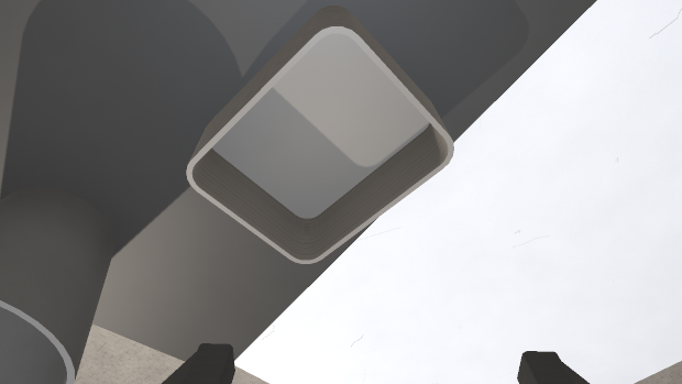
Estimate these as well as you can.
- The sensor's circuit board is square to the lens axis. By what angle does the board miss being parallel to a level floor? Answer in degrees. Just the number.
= 33
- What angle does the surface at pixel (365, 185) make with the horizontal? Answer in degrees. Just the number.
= 89
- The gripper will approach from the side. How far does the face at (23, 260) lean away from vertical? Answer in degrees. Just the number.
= 9
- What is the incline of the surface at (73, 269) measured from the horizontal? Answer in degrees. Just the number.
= 81
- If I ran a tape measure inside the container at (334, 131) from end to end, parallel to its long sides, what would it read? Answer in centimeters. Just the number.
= 9
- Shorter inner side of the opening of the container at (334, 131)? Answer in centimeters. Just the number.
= 7
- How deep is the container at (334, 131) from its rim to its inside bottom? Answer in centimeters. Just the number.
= 3
